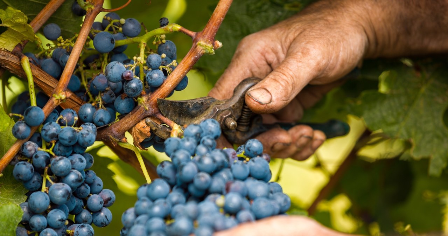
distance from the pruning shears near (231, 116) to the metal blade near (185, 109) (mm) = 49
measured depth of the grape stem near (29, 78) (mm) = 517
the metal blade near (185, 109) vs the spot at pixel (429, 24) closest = metal blade near (185, 109)
